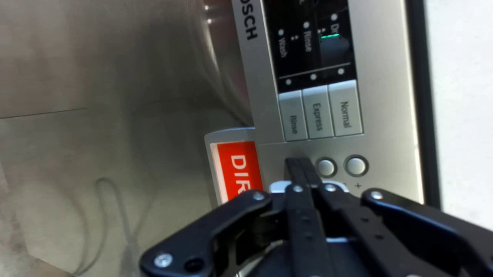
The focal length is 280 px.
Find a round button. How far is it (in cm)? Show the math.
Location: (326, 166)
Edge pixels: (322, 159), (330, 176)
Apparent size = √((330 - 322)² + (176 - 159)²) = 19 px
Physical size ≈ 1.2 cm
Distance from the camera = focal length · physical size / apparent size = 280 · 1.2 / 19 = 17.7 cm
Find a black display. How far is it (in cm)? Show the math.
Location: (309, 25)
Edge pixels: (270, 46), (351, 36)
Apparent size = √((351 - 270)² + (46 - 36)²) = 82 px
Physical size ≈ 4.7 cm
Distance from the camera = focal length · physical size / apparent size = 280 · 4.7 / 82 = 16.0 cm
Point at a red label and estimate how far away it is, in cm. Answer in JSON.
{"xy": [237, 152], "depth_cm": 22.0}
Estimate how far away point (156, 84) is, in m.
0.278
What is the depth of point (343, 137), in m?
0.166
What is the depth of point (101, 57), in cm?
32.3
